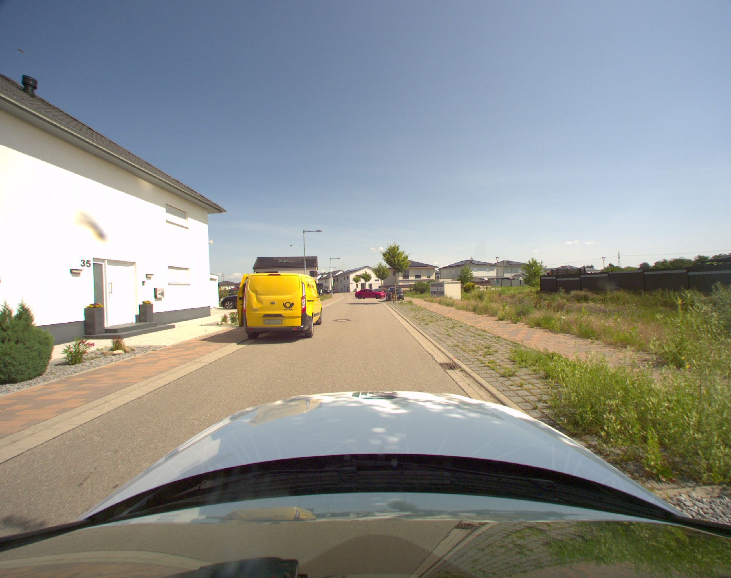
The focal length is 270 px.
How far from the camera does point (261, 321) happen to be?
770 cm

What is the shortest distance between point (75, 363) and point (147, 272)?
5.81 metres

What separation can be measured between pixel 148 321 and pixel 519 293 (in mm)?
29975

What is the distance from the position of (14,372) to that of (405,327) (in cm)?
935

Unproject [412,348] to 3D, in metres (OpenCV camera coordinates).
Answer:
(1.04, 1.51, 6.81)

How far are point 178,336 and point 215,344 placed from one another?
2116mm

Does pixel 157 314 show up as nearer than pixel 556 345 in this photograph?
No

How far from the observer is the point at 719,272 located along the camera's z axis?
61.0 ft

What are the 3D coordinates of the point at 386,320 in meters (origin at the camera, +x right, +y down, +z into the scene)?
(0.74, 1.51, 12.67)

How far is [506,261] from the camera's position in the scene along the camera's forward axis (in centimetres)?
7811

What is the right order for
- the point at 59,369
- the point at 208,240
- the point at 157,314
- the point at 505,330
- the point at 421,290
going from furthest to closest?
1. the point at 421,290
2. the point at 208,240
3. the point at 157,314
4. the point at 505,330
5. the point at 59,369

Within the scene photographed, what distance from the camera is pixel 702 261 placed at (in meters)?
22.1

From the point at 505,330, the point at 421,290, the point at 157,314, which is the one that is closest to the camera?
the point at 505,330

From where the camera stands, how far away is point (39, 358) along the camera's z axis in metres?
4.88

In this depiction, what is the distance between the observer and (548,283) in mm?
30894

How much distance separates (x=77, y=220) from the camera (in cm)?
811

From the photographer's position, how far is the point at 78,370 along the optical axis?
209 inches

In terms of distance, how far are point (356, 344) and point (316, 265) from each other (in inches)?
2218

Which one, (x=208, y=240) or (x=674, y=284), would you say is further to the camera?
(x=674, y=284)

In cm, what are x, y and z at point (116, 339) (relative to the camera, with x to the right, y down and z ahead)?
(-753, 152, 811)

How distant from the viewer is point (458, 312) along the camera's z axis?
46.6 ft

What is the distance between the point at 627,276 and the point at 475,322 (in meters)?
22.6

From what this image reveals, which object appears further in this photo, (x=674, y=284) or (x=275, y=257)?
(x=275, y=257)
